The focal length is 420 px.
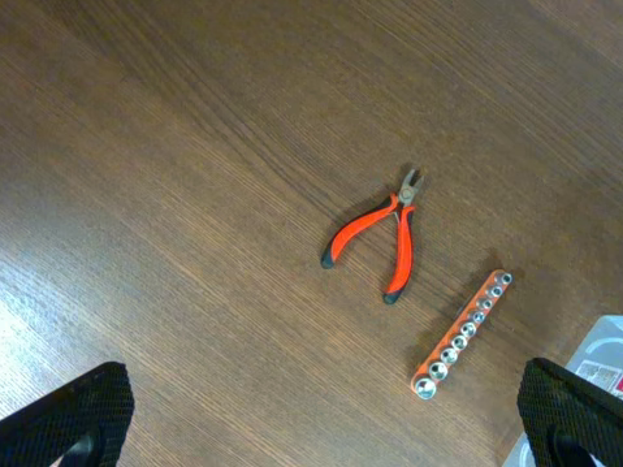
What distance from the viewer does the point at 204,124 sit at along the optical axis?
1.184 feet

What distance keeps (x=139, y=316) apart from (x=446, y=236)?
0.851ft

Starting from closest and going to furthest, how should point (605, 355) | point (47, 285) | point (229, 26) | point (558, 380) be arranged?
point (558, 380) < point (605, 355) < point (47, 285) < point (229, 26)

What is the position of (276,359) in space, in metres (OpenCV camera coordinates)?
(-0.028, 0.101, 0.340)

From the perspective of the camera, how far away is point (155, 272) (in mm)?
348

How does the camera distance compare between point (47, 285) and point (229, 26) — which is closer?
point (47, 285)

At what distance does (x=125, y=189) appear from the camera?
14.00 inches

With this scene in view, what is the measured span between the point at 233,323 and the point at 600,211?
325 mm

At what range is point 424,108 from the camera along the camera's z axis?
1.187 ft

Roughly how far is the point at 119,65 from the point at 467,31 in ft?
1.005

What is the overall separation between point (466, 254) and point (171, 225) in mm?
246

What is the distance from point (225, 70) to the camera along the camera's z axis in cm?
36.6

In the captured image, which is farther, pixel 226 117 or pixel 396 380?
pixel 226 117

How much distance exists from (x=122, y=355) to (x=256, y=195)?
167 millimetres

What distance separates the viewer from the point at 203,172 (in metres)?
0.357

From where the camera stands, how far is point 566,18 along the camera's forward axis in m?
0.371

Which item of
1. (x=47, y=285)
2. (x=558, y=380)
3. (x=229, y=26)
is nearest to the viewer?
(x=558, y=380)

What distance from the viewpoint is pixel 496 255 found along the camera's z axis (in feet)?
1.141

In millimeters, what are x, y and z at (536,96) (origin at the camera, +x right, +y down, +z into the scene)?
(199, -121, 363)

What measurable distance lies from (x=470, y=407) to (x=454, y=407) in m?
0.013

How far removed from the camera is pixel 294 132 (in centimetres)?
36.0

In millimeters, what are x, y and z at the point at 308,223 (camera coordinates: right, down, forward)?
(-2, -9, 351)

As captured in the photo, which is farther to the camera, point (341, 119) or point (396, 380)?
point (341, 119)
